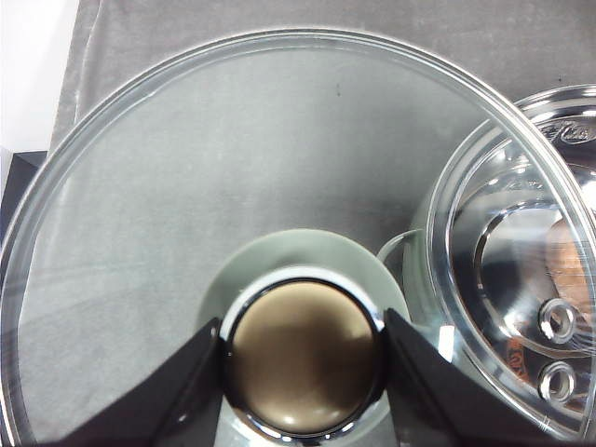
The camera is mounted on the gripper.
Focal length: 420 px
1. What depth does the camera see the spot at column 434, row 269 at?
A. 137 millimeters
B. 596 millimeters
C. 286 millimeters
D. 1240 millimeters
C
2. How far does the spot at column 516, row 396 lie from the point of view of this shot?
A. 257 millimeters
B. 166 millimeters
A
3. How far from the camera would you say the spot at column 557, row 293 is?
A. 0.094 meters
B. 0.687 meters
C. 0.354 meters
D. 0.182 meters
C
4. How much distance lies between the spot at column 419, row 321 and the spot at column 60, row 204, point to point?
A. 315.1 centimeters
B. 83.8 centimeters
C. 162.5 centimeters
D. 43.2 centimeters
D
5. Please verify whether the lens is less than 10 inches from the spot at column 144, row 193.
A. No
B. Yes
A
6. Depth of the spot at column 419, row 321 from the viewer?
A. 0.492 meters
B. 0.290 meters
B
